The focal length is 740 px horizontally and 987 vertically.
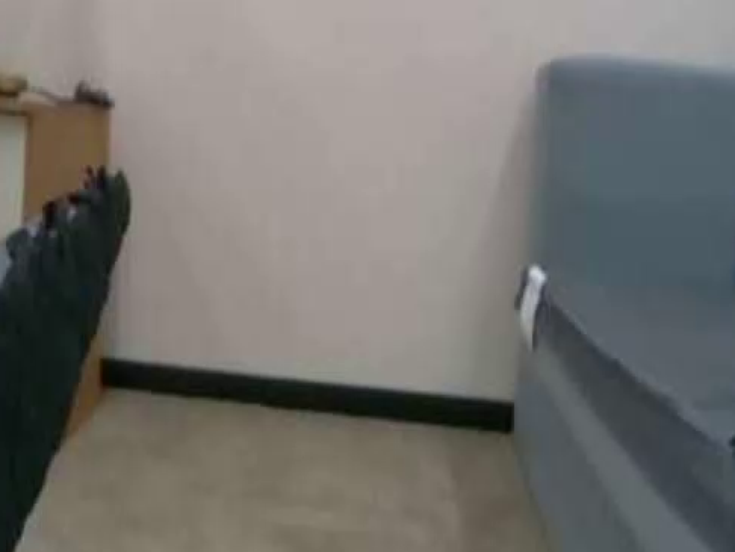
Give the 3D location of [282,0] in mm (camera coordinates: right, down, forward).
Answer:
(-173, -420, 1474)

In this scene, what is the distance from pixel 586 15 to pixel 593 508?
0.88m

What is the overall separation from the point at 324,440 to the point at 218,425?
0.673ft

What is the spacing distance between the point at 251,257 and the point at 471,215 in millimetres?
455

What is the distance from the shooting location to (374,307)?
1.53 metres

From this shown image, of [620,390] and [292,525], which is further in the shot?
[292,525]

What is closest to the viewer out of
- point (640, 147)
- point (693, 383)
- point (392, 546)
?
point (693, 383)

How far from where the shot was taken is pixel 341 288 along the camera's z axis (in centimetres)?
153.0

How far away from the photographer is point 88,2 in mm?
1480

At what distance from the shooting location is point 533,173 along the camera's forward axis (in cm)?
142.1

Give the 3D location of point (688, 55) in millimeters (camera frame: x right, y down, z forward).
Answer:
(653, -337, 1472)

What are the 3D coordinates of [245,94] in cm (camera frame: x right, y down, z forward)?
(-24.8, -27.9, 149.3)

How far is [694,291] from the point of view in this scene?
3.976ft

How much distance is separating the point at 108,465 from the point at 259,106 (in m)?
0.59

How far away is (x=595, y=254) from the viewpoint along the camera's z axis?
133.9cm

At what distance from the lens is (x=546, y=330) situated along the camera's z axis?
108.7 centimetres

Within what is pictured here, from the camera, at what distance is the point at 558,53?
1476 mm

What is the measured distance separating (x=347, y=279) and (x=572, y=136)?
0.50 metres

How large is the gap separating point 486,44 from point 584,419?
0.76 m

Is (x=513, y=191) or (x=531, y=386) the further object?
(x=513, y=191)

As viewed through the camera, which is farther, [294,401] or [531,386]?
[294,401]

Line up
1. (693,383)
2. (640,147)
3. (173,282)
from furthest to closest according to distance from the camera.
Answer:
(173,282)
(640,147)
(693,383)

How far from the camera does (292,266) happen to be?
1.53 metres
